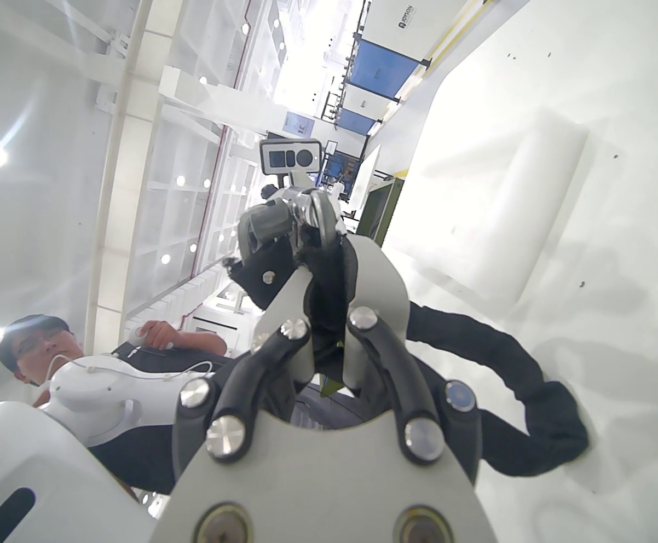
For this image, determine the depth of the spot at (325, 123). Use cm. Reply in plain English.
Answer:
Relative to the camera, the spot at (325, 123) sits at a depth of 539.9 centimetres.
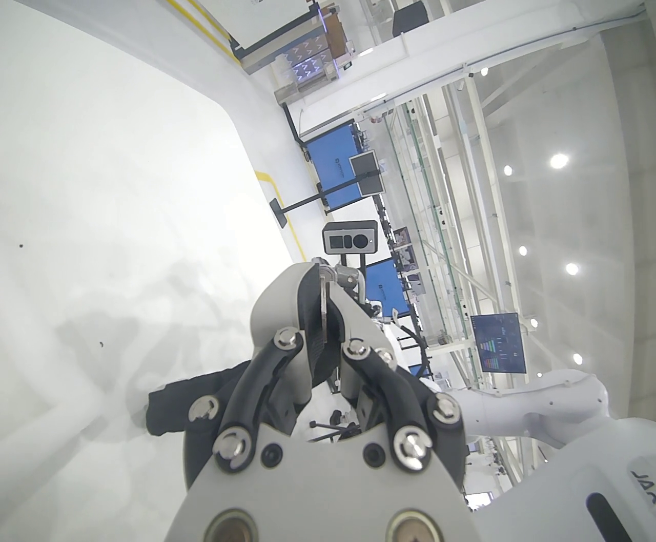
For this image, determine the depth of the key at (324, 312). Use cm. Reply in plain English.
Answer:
Relative to the camera, the key at (324, 312) sits at a depth of 12.7 centimetres.
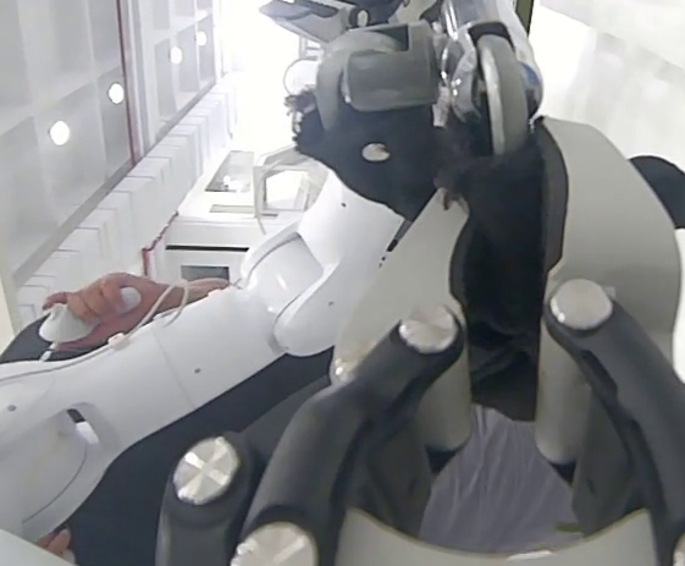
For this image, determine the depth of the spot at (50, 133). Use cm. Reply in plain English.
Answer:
Relative to the camera, the spot at (50, 133) sits at a depth of 560.4 centimetres.
